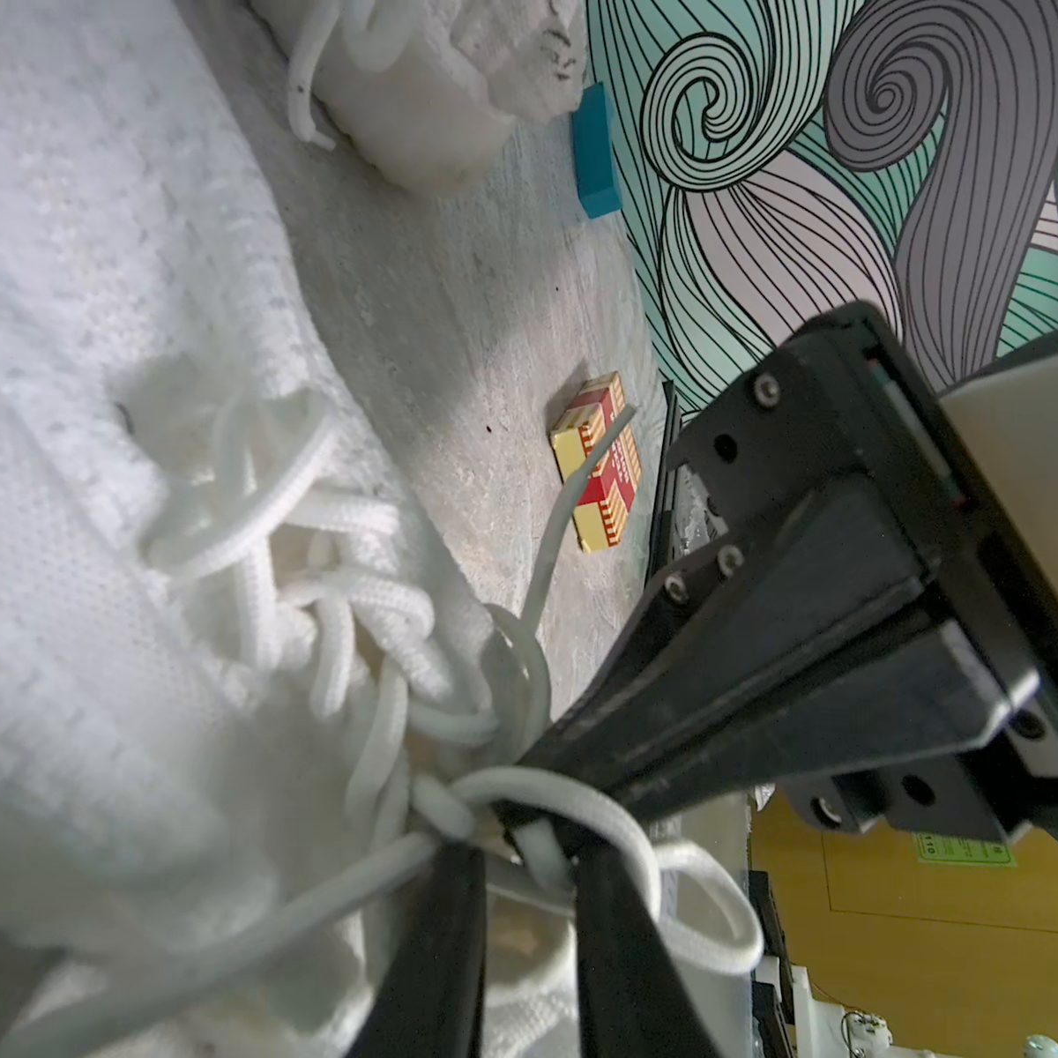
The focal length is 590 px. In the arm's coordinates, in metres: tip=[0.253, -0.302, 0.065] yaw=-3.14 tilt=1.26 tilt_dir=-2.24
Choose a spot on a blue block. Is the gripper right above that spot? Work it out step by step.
Blue block: at (594, 160)
Where the gripper would land: (528, 875)
Gap right in the image ≈ 0.188 m
Gap up in the image ≈ 0.392 m
Image right, in the arm's axes = (cos(yaw), sin(yaw)) = (cos(-3.14), sin(-3.14)) = (-1.000, -0.002)
Image up, in the arm's axes = (-sin(yaw), cos(yaw)) = (0.002, -1.000)
Move = gap right × image right + gap up × image up = 0.188 × (-1.000, -0.002) + 0.392 × (0.002, -1.000) = (-0.187, -0.392) m
New position = tip + move = (0.253, -0.302) + (-0.187, -0.392) = (0.066, -0.694) m
Distance to move = √((-0.187)² + (-0.392)²) = 0.434 m
Lined up (within 0.02 m)? 0.434 ≥ 0.02, so no
